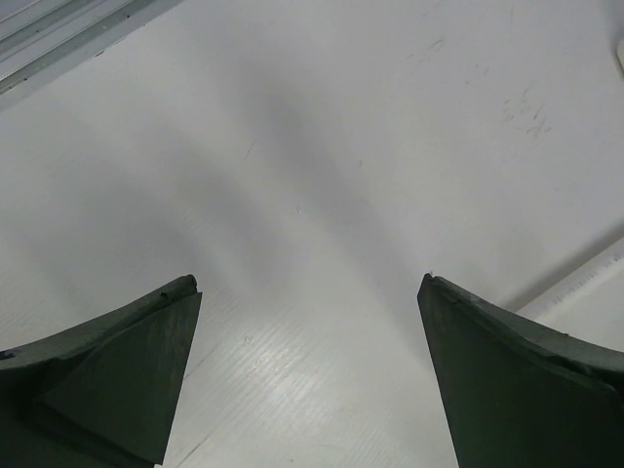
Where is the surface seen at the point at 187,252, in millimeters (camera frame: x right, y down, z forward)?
(-91, 9, 274)

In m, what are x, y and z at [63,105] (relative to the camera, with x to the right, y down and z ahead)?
(-0.171, -0.091, 0.257)

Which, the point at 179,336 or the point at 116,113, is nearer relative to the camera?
the point at 179,336

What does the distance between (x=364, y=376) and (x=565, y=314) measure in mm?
226

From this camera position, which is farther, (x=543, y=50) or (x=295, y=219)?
(x=543, y=50)

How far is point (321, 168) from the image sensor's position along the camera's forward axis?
1.017ft

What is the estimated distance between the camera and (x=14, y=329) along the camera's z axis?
238 mm

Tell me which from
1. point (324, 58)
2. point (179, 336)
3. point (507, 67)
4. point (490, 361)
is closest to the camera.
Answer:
point (490, 361)

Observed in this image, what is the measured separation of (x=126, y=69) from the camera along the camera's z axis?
0.271m

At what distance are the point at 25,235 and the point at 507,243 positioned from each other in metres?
0.389

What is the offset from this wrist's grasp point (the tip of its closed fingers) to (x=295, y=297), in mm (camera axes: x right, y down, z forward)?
(-13, 27, 146)

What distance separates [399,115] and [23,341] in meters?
0.327

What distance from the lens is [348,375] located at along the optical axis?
0.303 metres

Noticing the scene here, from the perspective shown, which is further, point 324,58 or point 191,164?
point 324,58

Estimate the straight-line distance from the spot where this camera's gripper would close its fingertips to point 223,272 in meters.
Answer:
0.146

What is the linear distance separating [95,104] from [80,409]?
25.2 centimetres

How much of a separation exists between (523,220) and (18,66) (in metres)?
0.432

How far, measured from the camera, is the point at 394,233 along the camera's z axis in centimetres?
32.6

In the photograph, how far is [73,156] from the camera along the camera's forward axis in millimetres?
256

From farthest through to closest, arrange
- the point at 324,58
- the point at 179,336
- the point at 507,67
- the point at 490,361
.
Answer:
the point at 507,67 → the point at 324,58 → the point at 179,336 → the point at 490,361

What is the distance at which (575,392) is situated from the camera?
0.062 m

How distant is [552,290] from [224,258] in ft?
1.012

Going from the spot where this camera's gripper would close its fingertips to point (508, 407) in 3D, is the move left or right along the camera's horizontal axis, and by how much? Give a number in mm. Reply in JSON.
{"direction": "right", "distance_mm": 44}

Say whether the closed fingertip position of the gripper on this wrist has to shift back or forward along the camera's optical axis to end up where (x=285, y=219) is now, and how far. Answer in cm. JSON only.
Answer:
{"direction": "forward", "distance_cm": 14.8}

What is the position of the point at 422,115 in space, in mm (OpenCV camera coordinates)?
(98, -113, 345)

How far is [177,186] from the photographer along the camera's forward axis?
0.276 m

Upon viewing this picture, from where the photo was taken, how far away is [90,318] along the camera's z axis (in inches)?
9.91
